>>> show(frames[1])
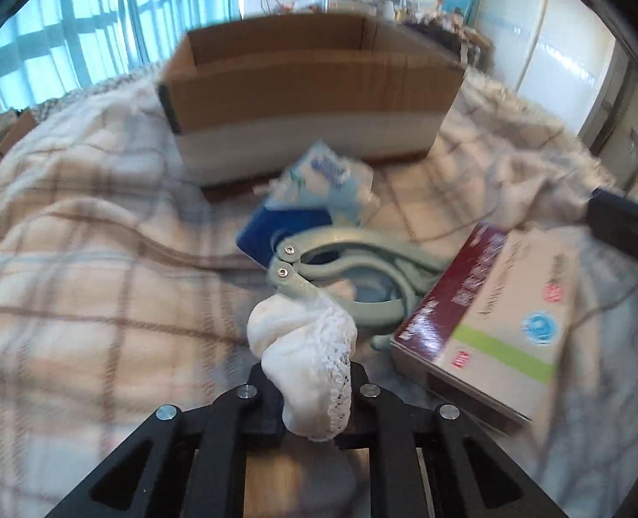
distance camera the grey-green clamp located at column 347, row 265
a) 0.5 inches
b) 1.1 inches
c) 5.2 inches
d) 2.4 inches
c
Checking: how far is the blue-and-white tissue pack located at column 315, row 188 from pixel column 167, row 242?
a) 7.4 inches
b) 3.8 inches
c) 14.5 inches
b
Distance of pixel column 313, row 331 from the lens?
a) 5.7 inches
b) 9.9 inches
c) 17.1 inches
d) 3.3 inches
d
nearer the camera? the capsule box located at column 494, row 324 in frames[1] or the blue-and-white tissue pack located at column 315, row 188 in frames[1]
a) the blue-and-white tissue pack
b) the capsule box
b
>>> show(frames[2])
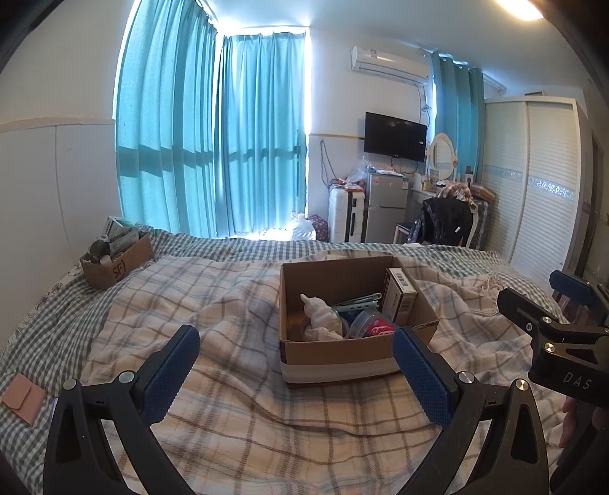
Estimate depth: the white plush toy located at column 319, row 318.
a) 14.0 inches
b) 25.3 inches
a
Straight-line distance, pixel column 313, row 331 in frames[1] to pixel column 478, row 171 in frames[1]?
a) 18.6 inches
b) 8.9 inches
b
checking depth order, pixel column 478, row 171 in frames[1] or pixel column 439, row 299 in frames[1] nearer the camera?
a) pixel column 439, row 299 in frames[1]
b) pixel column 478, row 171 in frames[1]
a
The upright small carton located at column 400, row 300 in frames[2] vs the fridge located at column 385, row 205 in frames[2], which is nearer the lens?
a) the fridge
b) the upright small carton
b
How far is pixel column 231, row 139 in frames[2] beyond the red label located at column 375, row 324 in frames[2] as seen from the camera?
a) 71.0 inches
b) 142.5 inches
a
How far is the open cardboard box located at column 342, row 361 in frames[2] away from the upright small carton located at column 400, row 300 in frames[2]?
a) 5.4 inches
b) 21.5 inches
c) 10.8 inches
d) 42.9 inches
a
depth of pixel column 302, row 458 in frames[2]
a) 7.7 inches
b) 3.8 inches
a
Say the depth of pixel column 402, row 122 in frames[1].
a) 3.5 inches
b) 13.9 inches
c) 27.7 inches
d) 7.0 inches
d
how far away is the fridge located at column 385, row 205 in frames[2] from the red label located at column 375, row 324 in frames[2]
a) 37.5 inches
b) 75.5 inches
b
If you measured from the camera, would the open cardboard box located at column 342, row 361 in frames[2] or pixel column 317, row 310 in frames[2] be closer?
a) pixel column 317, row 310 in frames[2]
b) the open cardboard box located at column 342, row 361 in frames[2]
b
